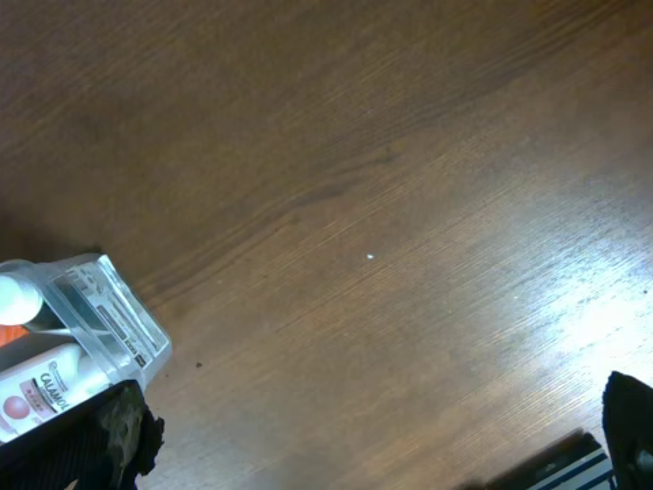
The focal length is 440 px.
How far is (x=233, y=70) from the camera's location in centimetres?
35.6

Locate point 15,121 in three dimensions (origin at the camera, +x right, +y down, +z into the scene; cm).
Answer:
(-25.1, -10.0, 37.3)

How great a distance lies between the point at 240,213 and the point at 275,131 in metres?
0.074

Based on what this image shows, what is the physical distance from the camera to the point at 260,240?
0.381 meters

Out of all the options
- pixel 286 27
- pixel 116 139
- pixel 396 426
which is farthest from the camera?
pixel 396 426

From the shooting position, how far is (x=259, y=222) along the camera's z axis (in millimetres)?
378

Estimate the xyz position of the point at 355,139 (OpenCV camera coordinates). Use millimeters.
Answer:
(25, -86, 361)

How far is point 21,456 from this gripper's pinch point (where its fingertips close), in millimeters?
58

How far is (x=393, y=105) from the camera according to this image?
355 millimetres

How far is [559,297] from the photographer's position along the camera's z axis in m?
0.377

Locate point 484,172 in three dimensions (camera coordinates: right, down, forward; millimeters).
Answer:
(133, -61, 360)

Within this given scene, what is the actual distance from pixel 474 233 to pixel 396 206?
2.79 inches

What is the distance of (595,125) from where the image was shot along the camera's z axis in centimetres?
34.9

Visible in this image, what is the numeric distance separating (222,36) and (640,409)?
0.365 meters

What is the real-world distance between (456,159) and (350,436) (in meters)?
0.269

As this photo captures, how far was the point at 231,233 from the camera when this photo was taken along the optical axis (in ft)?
1.250

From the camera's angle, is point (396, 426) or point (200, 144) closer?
point (200, 144)

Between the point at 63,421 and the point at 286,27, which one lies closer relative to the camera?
the point at 63,421

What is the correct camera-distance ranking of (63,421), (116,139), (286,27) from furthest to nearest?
(116,139), (286,27), (63,421)

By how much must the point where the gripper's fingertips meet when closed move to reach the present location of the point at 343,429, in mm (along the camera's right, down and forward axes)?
(10, 137, 316)

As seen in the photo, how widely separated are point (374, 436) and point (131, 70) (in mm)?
379

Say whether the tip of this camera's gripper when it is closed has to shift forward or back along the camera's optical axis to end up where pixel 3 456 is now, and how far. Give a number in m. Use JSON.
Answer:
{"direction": "back", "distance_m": 0.028}

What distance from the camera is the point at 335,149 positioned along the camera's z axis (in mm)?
364

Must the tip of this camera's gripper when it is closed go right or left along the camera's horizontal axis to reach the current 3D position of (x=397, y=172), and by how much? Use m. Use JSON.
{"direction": "right", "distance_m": 0.053}

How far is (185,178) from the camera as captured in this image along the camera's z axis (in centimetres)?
37.4

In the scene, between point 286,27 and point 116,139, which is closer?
point 286,27

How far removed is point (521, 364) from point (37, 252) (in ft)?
1.432
